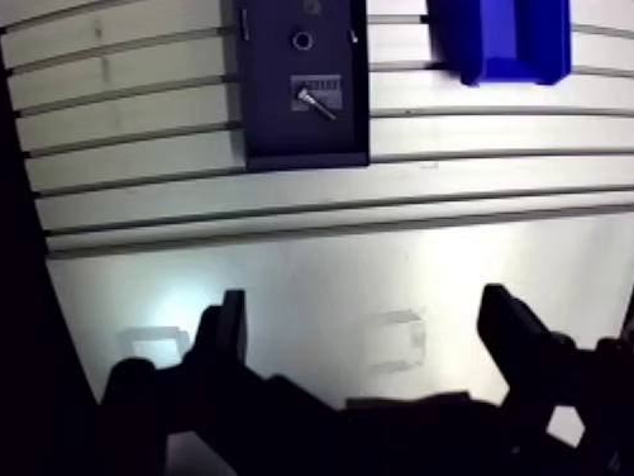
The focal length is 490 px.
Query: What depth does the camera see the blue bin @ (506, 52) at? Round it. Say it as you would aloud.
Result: Forty-seven centimetres.
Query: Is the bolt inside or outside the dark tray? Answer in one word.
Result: Inside
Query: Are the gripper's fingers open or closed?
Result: Open, fingers spread apart
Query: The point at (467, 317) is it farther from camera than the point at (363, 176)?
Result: Yes.
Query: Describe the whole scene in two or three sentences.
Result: A dark gripper is held over a pale metallic surface with long grooves running across its far part. Beyond the gripper is a dark rectangular tray holding a few small items, including a metal bolt and a ring-shaped piece. A bright blue bin sits at the upper right.
